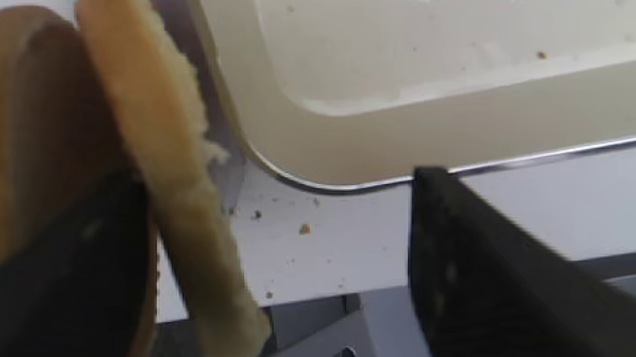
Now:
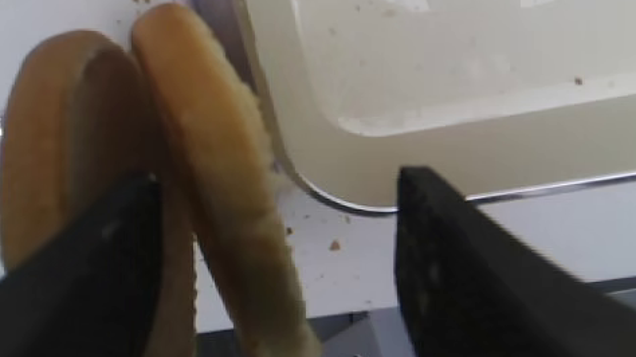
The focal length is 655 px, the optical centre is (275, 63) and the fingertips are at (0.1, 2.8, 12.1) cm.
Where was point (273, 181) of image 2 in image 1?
[204, 150]
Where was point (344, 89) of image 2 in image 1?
[305, 68]
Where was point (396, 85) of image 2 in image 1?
[360, 63]
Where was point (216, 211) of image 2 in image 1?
[148, 182]
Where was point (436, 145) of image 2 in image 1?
[407, 123]
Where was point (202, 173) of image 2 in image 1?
[133, 144]
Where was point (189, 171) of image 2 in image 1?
[122, 142]
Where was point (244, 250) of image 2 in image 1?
[175, 220]
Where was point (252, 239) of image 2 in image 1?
[183, 209]
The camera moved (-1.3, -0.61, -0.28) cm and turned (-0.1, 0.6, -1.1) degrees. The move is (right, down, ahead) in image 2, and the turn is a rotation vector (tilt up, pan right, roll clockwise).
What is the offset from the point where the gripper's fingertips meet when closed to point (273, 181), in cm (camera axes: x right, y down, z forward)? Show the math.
In image 1: (204, 150)
Lens distortion: small
Corrected for the turn = (204, 150) rotated by (0.1, -0.6, 1.1) degrees = (195, 147)
Shift in x = 195 - 273 = -78 px
Pixels from centre = 195 - 275 = -80 px
Depth = (focal length × move right - pixels from centre × move ahead) / shift = (655 × (-1.3) - (-80) × (-0.28)) / (-78) = (-851.5 - 22.4) / (-78) = -873.9 / (-78) = 11.2 cm
Right of the camera = (x - centre x) × depth / focal length = (273 - 275) × 11.2 / 655 = 0.0 cm
Down from the camera = (y - centre y) × depth / focal length = (181 - 63) × 11.2 / 655 = 2.0 cm
Offset = (right, down, depth) - fingertips = (0.0, 2.0, 11.2) - (0.1, 2.8, 12.1) = (-0.1, -0.8, -0.9) cm
Is that point where the fingertips would close? maybe
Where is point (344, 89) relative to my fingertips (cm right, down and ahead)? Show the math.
In image 1: (305, 68)
Lens distortion: small
Corrected for the turn = (305, 68) rotated by (0.1, -0.6, 1.1) degrees = (298, 67)
Shift in x = 298 - 344 = -46 px
Pixels from centre = 298 - 275 = 23 px
Depth = (focal length × move right - pixels from centre × move ahead) / shift = (655 × (-1.3) - 23 × (-0.28)) / (-46) = (-851.5 - (-6.44)) / (-46) = -845.06 / (-46) = 18.4 cm
Right of the camera = (x - centre x) × depth / focal length = (344 - 275) × 18.4 / 655 = 1.9 cm
Down from the camera = (y - centre y) × depth / focal length = (89 - 63) × 18.4 / 655 = 0.7 cm
Offset = (right, down, depth) - fingertips = (1.9, 0.7, 18.4) - (0.1, 2.8, 12.1) = (1.8, -2.1, 6.3) cm
Is that point where the fingertips would close? no
